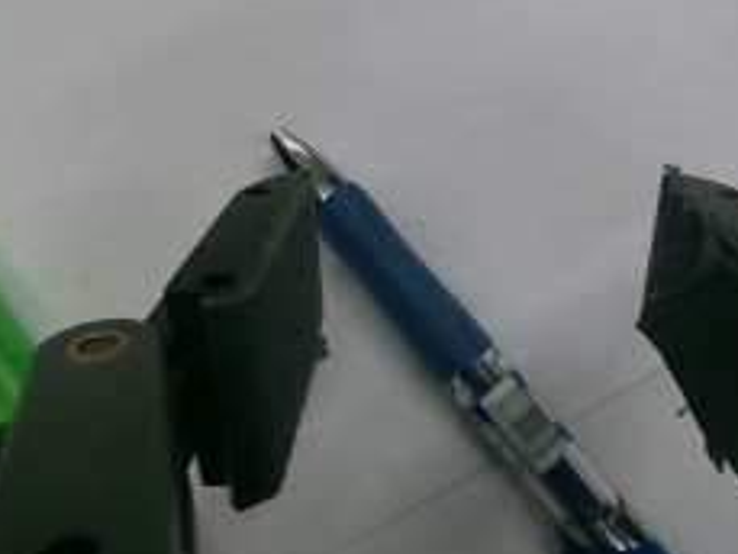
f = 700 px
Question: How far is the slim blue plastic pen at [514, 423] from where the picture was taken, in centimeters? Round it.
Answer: 12 centimeters

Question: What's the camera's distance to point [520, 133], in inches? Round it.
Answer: 5 inches

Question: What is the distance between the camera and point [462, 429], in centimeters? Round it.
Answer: 13 centimeters

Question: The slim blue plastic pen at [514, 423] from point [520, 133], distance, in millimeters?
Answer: 55 millimeters

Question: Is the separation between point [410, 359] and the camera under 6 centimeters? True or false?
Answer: False

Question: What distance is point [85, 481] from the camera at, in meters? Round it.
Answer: 0.06 meters

